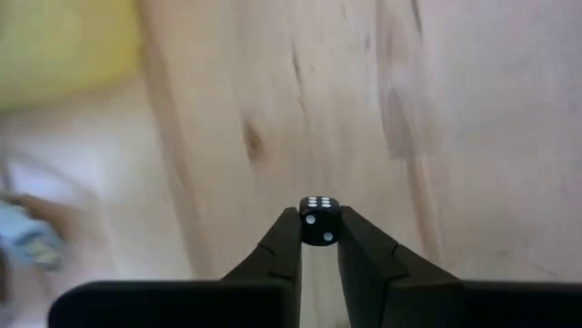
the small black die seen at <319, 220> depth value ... 9 cm
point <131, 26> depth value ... 14 cm
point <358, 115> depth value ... 13 cm
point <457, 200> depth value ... 13 cm
